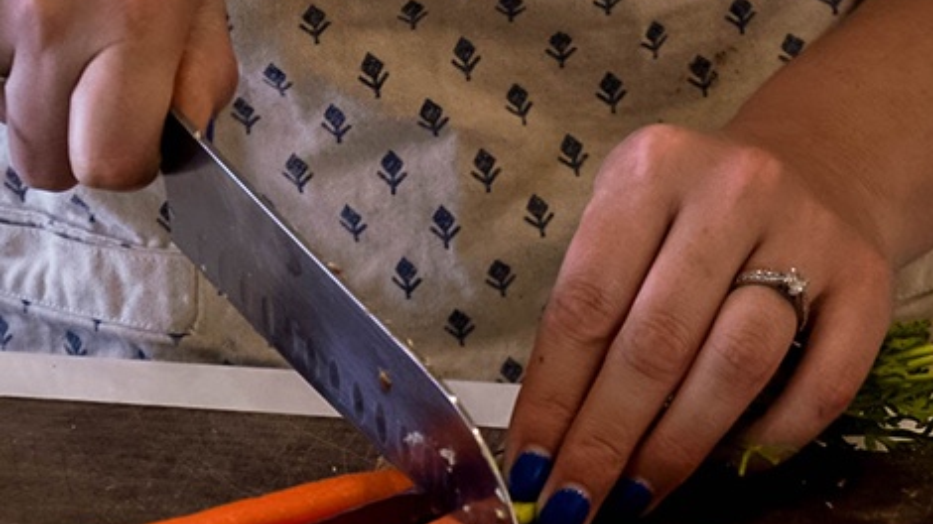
the diamond ring end-to-end length (centimetres) ... 2.0
sensor-to-diamond ring distance (centimetres) ... 73.0
